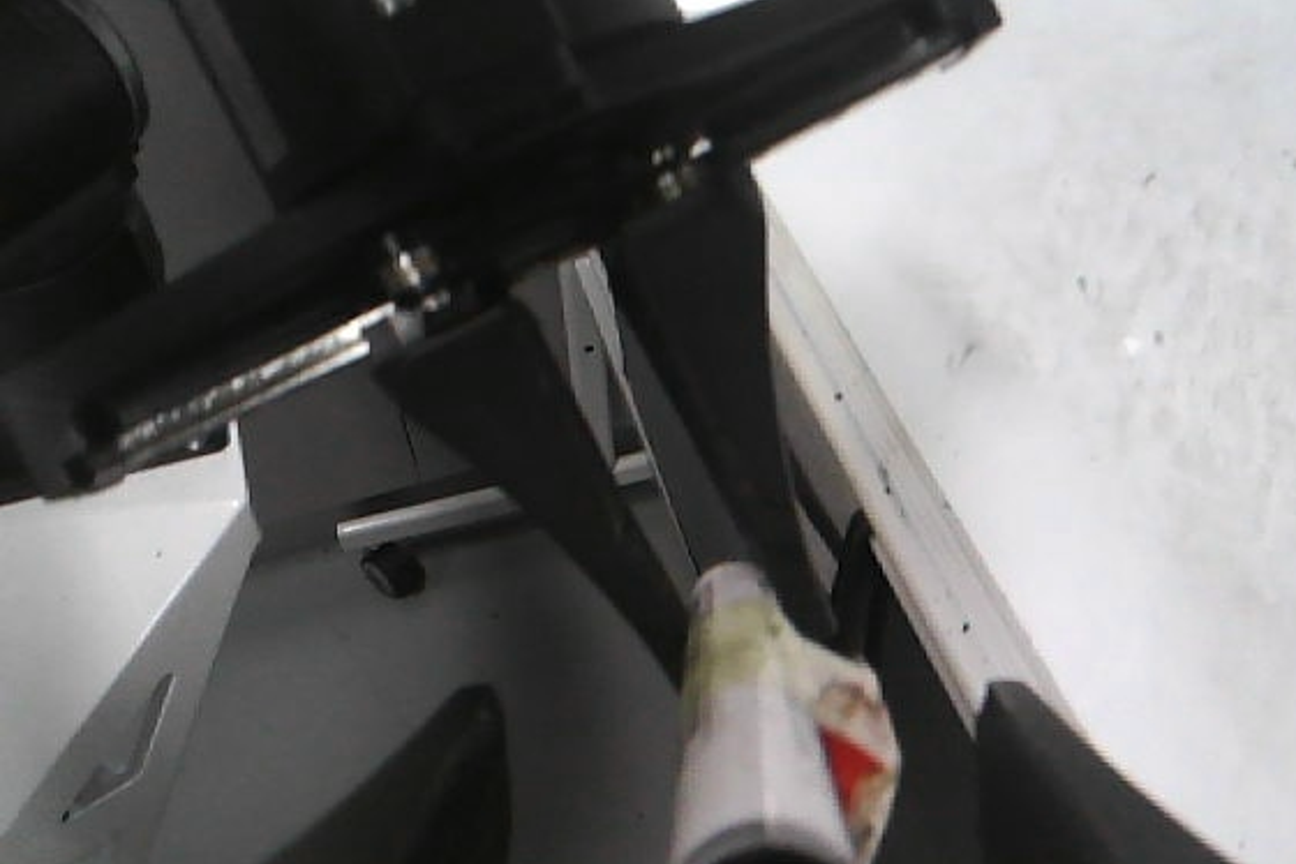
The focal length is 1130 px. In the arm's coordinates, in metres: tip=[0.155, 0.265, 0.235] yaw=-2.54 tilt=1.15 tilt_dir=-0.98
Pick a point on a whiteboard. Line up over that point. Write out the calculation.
Whiteboard: at (1248, 386)
Where the gripper would land: (754, 761)
Gap right in the image: about 0.107 m
Gap up in the image: about 0.116 m
Image right, in the arm's axes = (cos(yaw), sin(yaw)) = (cos(-2.54), sin(-2.54)) = (-0.824, -0.566)
Image up, in the arm's axes = (-sin(yaw), cos(yaw)) = (0.566, -0.824)
Move = gap right * image right + gap up * image up = 0.107 * (-0.824, -0.566) + 0.116 * (0.566, -0.824) = (-0.023, -0.156) m
Target = tip + move = (0.155, 0.265) + (-0.023, -0.156) = (0.132, 0.109) m
Length of the move = sqrt((-0.023)^2 + (-0.156)^2) = 0.158 m
Lined up before the move (within 0.02 m)? 0.158 >= 0.02, so no
